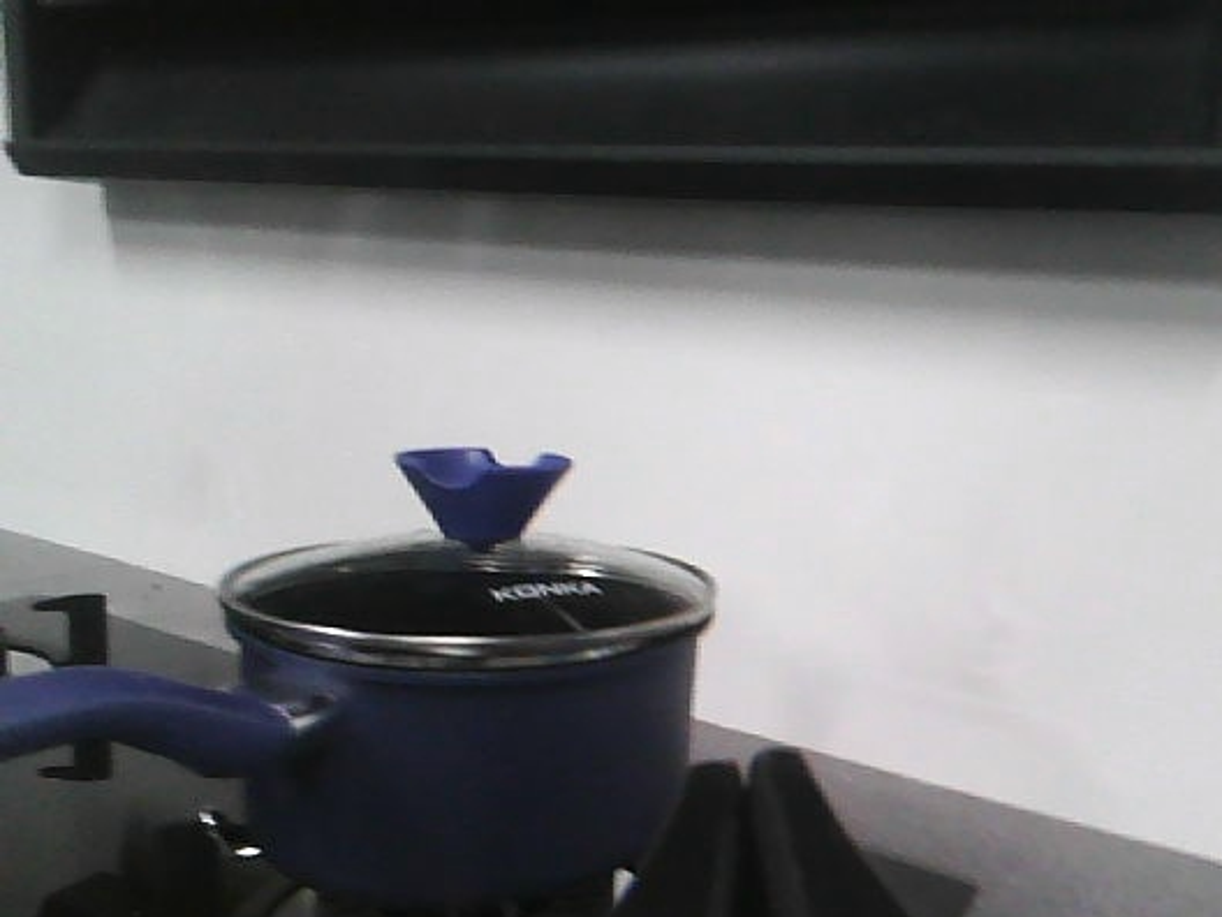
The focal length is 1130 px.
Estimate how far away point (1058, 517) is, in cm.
56.9
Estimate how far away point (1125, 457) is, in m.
0.550
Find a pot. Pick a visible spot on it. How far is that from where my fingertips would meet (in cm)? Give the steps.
Where the fingertips would meet: pixel (756, 839), depth ≈ 11.7 cm
Pot: pixel (454, 723), depth ≈ 34.0 cm
Forward = object depth − fingertip depth = 34.0 − 11.7 = 22.3 cm
Right of the fingertips ≈ -8.9 cm
Down from the fingertips ≈ 2.6 cm
Straight-line distance = √(forward² + right² + down²) = √(22.3² + (-8.9)² + 2.6²) = 24.2 cm
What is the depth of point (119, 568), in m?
0.939
